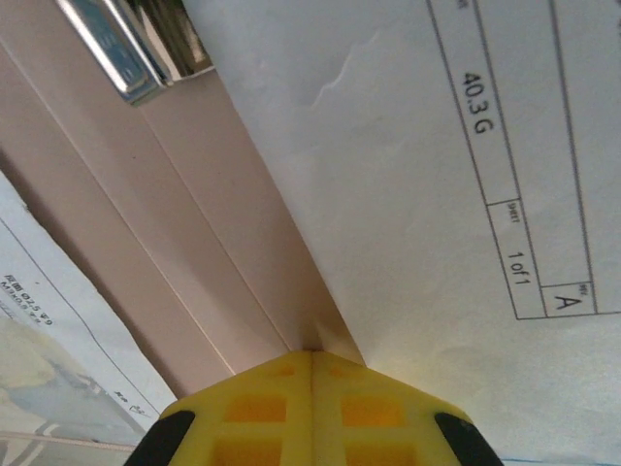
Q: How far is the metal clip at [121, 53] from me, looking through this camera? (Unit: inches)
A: ~2.2 in
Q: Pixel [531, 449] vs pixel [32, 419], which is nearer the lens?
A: Pixel [531, 449]
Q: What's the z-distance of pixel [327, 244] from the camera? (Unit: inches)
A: ~2.9 in
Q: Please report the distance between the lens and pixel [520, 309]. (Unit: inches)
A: ~2.7 in
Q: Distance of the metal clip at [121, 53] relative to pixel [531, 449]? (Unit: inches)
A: ~4.6 in
